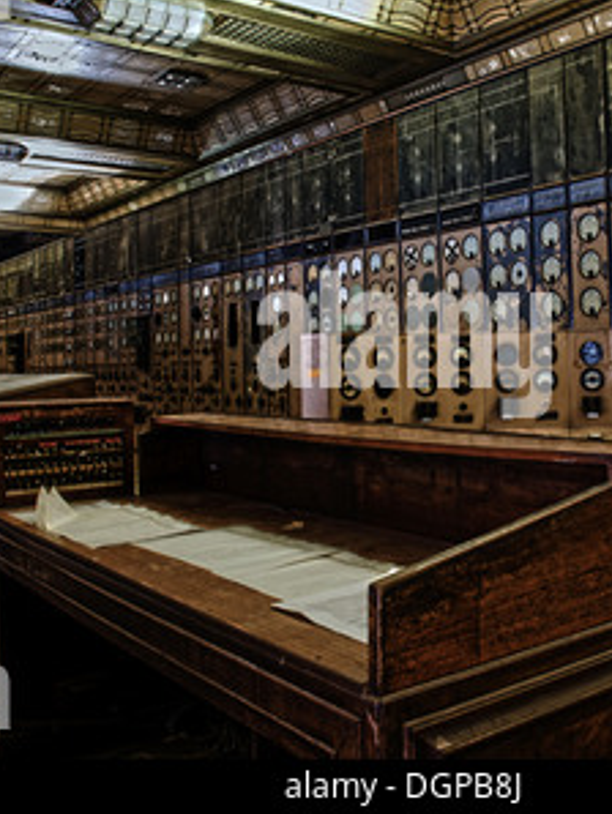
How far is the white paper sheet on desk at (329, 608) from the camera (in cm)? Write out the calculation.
Edges: (275, 606), (368, 606)
Real span ≈ 16.2 cm
Span in pixels = 368 - 275 = 93 px
Focal length ≈ 800 px
Depth = focal length * real span / span in pixels = 800 * 16.2 / 93 = 139.4 cm
